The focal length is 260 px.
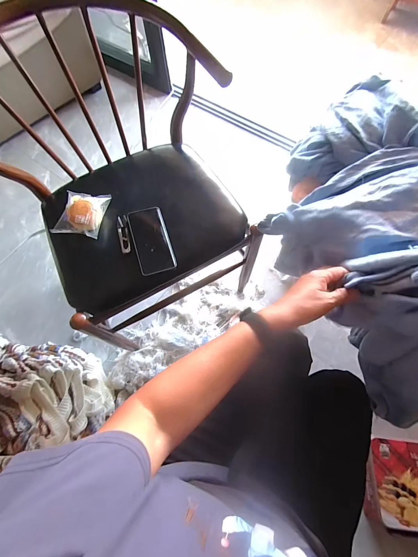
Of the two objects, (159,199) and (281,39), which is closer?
(159,199)

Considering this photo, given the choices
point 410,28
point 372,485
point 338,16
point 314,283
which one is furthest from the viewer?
point 338,16

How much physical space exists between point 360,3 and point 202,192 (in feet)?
5.67

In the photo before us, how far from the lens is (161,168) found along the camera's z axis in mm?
661

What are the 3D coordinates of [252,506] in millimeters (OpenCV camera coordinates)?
(51, 264, 302)

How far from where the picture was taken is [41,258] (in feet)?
3.34

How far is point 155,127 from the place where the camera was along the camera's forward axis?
118.6cm

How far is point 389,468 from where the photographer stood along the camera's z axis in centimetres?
65.6

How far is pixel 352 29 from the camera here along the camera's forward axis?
144.7cm

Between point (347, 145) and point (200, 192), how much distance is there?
316 millimetres

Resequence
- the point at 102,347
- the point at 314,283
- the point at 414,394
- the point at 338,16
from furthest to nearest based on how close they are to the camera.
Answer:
the point at 338,16 > the point at 102,347 > the point at 414,394 > the point at 314,283

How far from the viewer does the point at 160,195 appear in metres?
0.62

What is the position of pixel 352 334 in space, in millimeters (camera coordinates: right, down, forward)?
(263, 102, 476)

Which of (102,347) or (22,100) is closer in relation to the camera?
(22,100)

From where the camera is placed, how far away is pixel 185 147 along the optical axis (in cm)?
71.2

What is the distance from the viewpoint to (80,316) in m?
0.53

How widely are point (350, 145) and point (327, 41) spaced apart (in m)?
1.57

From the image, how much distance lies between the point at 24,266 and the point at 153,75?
3.768 feet

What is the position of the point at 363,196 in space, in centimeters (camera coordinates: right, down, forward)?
(23.2, -12.3, 39.2)

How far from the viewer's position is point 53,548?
0.485 ft

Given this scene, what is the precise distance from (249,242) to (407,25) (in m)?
1.66

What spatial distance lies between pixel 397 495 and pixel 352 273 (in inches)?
25.74

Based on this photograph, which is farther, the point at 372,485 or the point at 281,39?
the point at 281,39
